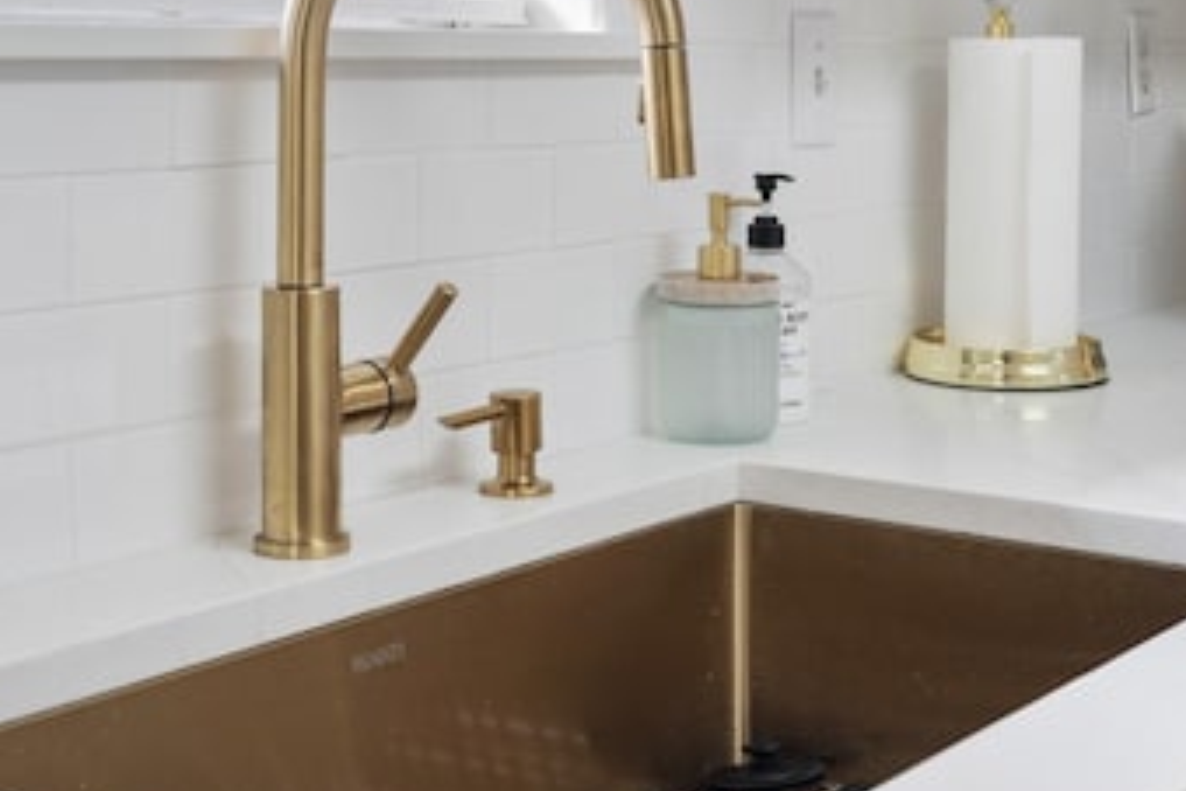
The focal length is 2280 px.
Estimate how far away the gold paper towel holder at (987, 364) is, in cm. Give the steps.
Edges: (898, 358), (1107, 366)
True size ~ 18.8 cm
Size in pixels = sqrt((1107 - 898)**2 + (366 - 358)**2) = 209 px
Distance = focal length * true size / size in pixels = 2280 * 18.8 / 209 = 205.1 cm
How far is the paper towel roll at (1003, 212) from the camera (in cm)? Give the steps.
Edges: (1015, 36), (1011, 351)
True size ~ 28.5 cm
Size in pixels = sqrt((1015 - 1011)**2 + (351 - 36)**2) = 315 px
Distance = focal length * true size / size in pixels = 2280 * 28.5 / 315 = 206.3 cm
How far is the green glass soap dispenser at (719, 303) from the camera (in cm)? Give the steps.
Edges: (713, 192), (713, 445)
True size ~ 19.6 cm
Size in pixels = 445 - 192 = 253 px
Distance = focal length * true size / size in pixels = 2280 * 19.6 / 253 = 176.6 cm
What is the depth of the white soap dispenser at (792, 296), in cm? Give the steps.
Edges: (761, 171), (801, 418)
True size ~ 20.3 cm
Size in pixels = sqrt((801 - 761)**2 + (418 - 171)**2) = 250 px
Distance = focal length * true size / size in pixels = 2280 * 20.3 / 250 = 185.1 cm
